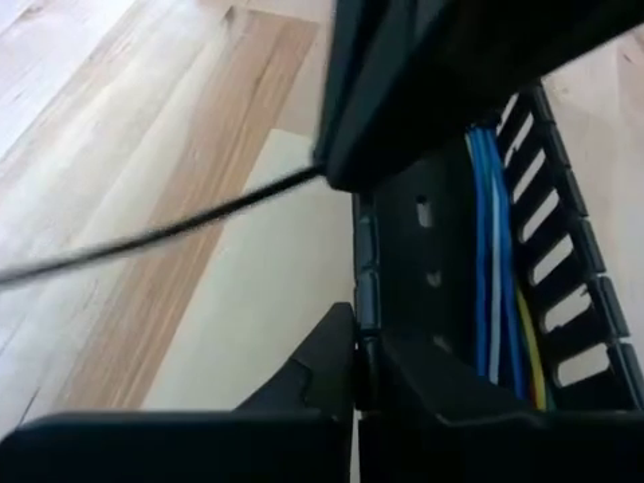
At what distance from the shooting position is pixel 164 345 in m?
0.134

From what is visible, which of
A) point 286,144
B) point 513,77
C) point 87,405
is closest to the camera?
point 513,77

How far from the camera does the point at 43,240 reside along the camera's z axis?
150mm

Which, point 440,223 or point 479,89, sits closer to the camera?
point 479,89

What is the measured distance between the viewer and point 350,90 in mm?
89

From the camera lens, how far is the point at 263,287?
145mm

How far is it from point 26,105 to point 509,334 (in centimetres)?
20.7

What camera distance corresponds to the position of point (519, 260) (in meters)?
0.145

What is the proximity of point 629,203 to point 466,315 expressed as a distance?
8.9 centimetres

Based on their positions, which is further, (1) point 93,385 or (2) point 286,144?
(2) point 286,144

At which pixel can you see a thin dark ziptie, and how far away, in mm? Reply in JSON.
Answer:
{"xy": [116, 248], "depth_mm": 150}

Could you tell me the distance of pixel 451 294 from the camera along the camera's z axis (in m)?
0.138

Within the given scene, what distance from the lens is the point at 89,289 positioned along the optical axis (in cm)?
14.2

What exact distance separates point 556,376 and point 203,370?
105 mm

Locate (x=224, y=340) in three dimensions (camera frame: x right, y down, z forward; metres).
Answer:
(-0.031, 0.031, 0.136)

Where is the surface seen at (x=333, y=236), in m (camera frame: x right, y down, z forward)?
(0.004, -0.002, 0.156)

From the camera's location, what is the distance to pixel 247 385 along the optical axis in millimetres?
130

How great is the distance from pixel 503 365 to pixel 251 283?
83 mm
